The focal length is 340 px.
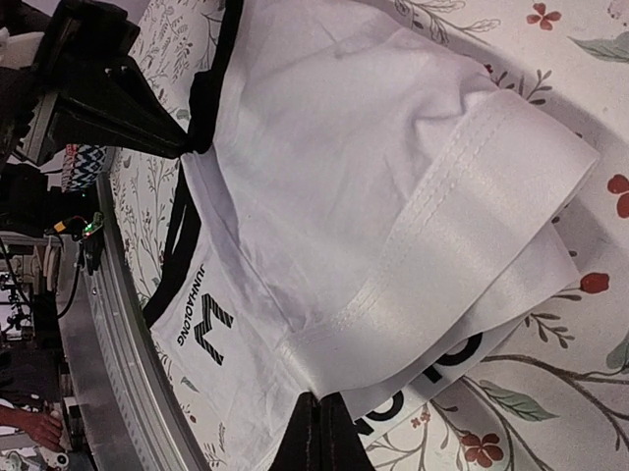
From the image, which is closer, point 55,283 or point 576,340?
point 576,340

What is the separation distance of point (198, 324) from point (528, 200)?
0.582ft

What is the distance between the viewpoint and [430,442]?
102 millimetres

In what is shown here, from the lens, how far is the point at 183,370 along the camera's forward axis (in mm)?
196

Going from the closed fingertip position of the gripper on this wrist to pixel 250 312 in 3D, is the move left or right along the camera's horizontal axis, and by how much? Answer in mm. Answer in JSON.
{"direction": "left", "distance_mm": 33}

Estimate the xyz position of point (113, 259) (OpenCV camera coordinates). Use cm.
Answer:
(-23.2, 3.0, 33.5)

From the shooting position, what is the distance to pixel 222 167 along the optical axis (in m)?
0.178

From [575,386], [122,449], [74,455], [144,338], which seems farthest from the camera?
[74,455]

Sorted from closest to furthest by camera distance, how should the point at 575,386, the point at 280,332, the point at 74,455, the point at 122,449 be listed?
the point at 575,386, the point at 280,332, the point at 122,449, the point at 74,455

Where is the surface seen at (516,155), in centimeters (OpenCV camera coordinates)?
(5.1, -2.0, 7.3)

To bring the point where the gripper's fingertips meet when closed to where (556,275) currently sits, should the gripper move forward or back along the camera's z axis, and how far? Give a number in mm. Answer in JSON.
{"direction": "back", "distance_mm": 21}

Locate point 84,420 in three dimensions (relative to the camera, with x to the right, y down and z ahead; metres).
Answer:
(-0.500, 0.403, 0.522)

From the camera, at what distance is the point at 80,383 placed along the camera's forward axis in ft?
1.676

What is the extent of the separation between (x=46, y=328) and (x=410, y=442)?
11.790 ft

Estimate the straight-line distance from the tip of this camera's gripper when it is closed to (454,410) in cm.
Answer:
4.8

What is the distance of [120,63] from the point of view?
16.6 centimetres

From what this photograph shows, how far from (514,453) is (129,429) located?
1.271ft

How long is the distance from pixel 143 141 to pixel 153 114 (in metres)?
0.024

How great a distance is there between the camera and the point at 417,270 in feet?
0.309

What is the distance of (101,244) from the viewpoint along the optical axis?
0.361 metres

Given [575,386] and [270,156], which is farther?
[270,156]

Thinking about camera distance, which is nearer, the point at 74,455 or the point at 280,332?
the point at 280,332

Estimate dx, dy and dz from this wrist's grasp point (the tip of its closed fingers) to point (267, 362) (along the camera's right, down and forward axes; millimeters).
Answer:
(-24, 9, 55)

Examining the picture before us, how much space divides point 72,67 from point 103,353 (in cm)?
36.1

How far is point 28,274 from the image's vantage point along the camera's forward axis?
3.206ft

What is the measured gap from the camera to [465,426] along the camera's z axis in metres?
0.095

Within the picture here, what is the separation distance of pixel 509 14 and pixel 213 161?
170mm
